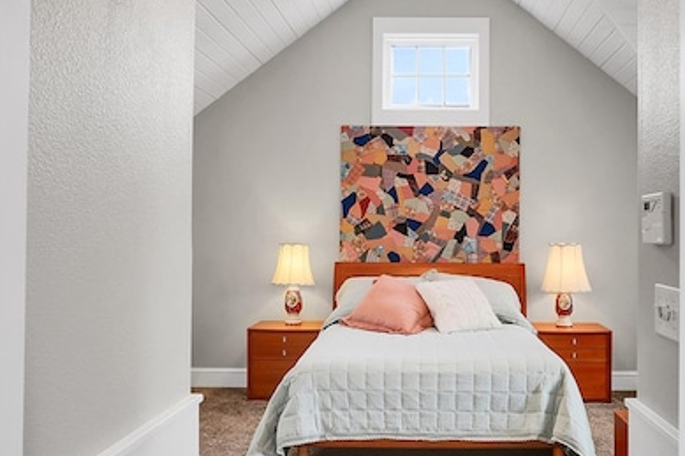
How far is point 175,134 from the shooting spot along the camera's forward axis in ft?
5.67

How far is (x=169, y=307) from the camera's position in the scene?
1718mm

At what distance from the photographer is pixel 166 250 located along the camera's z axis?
169 centimetres

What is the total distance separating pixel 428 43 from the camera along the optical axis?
5.44m

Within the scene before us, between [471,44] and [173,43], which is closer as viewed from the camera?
[173,43]

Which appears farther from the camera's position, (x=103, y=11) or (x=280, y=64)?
(x=280, y=64)

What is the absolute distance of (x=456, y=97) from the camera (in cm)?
544

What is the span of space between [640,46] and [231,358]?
14.4 feet

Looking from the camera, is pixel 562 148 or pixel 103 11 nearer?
pixel 103 11

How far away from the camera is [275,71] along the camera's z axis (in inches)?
217

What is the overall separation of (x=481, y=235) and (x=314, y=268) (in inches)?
51.3

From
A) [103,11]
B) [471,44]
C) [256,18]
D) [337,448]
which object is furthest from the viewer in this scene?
[471,44]

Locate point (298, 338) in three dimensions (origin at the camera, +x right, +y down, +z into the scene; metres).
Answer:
(-0.30, 0.77, 4.97)

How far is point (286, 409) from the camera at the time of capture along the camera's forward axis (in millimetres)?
3347

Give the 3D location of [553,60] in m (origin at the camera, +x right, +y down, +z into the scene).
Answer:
(1.62, -1.28, 5.27)

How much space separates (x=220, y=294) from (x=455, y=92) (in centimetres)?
238

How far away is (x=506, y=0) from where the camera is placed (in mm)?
5312

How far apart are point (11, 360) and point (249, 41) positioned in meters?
4.10

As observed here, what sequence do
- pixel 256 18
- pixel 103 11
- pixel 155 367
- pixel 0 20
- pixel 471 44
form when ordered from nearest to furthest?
1. pixel 0 20
2. pixel 103 11
3. pixel 155 367
4. pixel 256 18
5. pixel 471 44

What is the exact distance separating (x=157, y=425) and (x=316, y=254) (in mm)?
3868

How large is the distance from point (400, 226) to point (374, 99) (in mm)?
993

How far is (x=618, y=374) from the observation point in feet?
16.9

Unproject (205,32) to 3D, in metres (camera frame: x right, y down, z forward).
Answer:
(-0.79, -1.15, 4.30)
